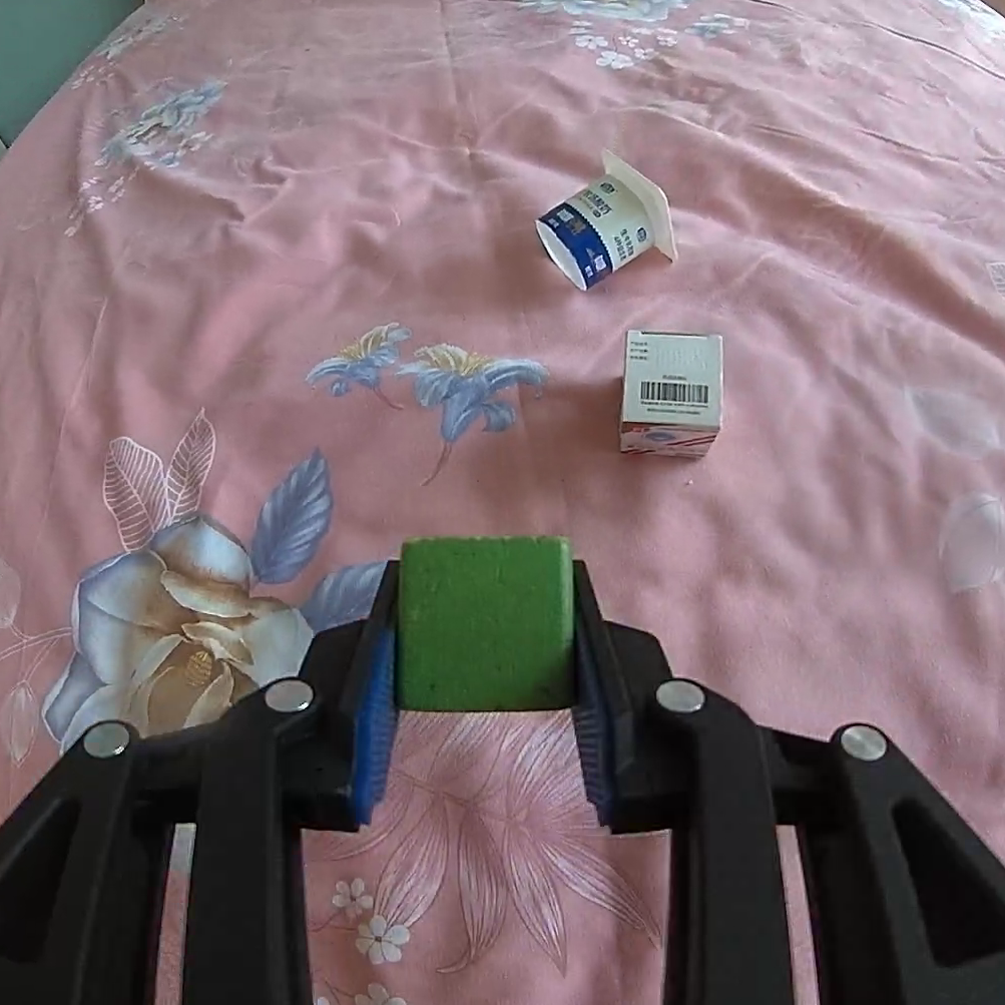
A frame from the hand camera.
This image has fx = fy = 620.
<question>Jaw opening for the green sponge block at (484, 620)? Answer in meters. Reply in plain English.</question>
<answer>The physical width of the green sponge block at (484, 620) comes out to 0.028 meters.</answer>
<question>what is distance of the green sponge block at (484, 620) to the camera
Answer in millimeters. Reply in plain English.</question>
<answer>Along the camera's viewing axis, the green sponge block at (484, 620) is 94 millimeters out.</answer>
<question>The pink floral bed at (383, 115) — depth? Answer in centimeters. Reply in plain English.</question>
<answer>The camera is separated from the pink floral bed at (383, 115) by 50.6 centimeters.</answer>
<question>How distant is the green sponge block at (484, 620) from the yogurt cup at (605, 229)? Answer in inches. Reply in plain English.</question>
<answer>As the crow flies, the yogurt cup at (605, 229) to the green sponge block at (484, 620) is 10.6 inches.</answer>
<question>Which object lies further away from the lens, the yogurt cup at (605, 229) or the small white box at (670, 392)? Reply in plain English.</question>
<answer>From the camera's viewpoint, the farther of the yogurt cup at (605, 229) and the small white box at (670, 392) is the yogurt cup.</answer>
